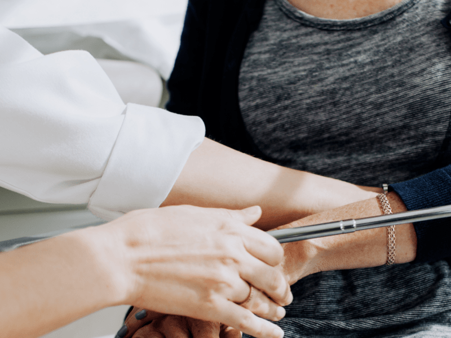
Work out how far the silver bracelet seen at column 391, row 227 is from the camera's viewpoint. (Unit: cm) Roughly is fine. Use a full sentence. The depth of the silver bracelet seen at column 391, row 227 is 53 cm.
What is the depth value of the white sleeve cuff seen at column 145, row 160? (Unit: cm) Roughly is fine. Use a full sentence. From where the picture was taken, the white sleeve cuff seen at column 145, row 160 is about 48 cm away.
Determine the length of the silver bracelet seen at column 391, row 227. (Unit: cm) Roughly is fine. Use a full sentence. The object referred to as the silver bracelet seen at column 391, row 227 is roughly 6 cm long.
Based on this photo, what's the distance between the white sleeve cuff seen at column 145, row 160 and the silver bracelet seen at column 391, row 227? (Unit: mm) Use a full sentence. A straight line from the white sleeve cuff seen at column 145, row 160 to the silver bracelet seen at column 391, row 227 would be 198 mm long.
